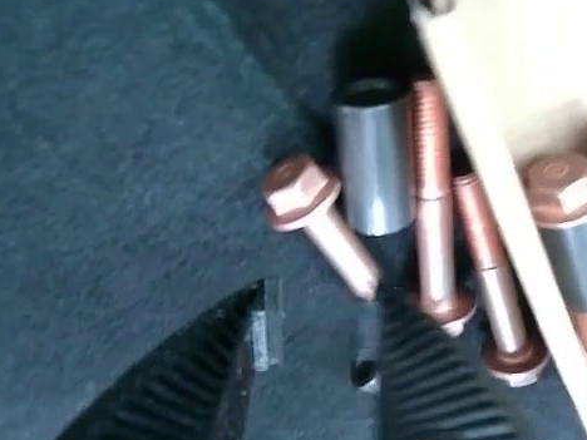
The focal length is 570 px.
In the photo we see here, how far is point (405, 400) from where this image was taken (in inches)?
3.50

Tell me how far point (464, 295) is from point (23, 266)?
13.0 cm

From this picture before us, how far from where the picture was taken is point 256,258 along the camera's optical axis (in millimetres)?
161

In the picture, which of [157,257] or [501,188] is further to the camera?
[157,257]

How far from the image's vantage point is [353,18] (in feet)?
0.399

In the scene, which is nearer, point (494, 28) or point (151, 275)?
point (494, 28)

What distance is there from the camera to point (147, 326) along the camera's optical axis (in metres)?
0.180

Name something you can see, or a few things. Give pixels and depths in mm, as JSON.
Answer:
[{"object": "cardboard box", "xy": [524, 39], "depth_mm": 123}, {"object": "empty grey sleeve", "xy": [374, 157], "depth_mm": 132}, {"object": "black cloth", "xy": [87, 114], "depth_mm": 145}, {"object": "short copper bolt", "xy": [317, 221], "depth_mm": 146}]

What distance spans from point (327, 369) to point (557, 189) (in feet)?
0.287

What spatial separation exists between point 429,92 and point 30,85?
0.096m

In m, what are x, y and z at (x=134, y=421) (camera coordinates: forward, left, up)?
(0.085, 0.023, -0.030)

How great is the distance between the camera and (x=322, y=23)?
0.401ft

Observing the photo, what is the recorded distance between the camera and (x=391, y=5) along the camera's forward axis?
120 millimetres

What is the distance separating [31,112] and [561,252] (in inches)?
5.38

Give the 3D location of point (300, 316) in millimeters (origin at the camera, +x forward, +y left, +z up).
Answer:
(169, -2, -29)

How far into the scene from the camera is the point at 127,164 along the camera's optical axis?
5.93 inches

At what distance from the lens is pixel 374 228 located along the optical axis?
0.142 meters
